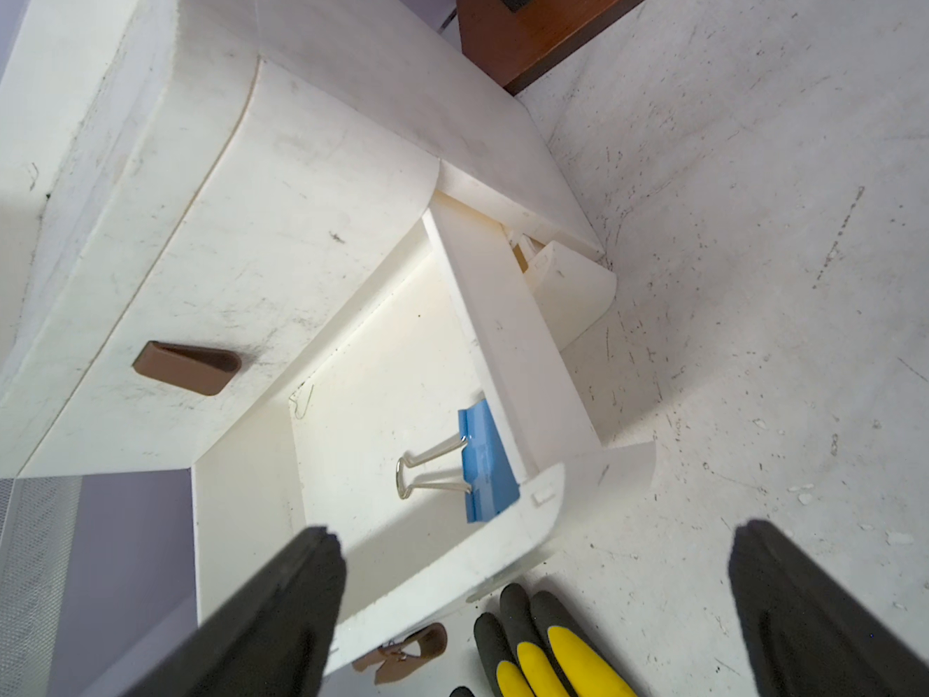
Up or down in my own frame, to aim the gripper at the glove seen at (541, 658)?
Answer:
The gripper should go down.
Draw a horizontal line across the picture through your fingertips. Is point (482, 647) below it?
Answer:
Yes.
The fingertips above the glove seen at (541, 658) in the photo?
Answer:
Yes.
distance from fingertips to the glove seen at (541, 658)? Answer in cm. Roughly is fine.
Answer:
Around 23cm, I'd say.
